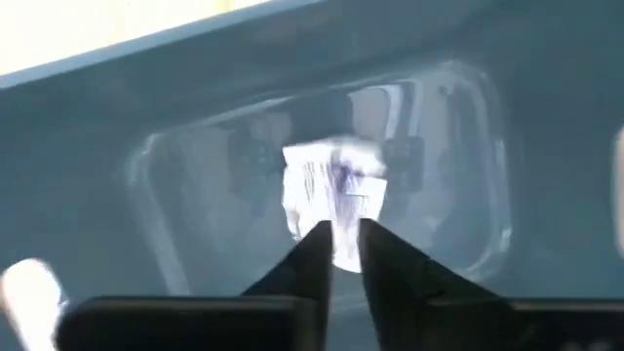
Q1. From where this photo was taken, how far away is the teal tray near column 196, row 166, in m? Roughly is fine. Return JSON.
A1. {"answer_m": 0.15}

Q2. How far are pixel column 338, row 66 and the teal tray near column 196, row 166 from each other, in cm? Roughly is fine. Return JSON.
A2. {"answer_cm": 8}

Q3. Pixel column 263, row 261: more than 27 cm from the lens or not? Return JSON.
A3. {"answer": false}

